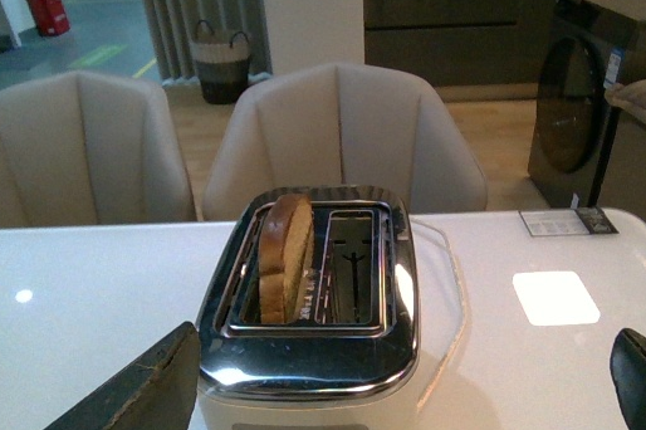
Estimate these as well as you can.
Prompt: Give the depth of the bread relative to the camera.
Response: Roughly 13.7 inches

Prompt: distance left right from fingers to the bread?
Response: Left by 2.5 inches

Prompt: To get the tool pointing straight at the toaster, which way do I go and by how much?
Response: Left by 1.6 inches / down by 6.9 inches

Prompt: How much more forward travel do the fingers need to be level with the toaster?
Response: Roughly 4.7 inches

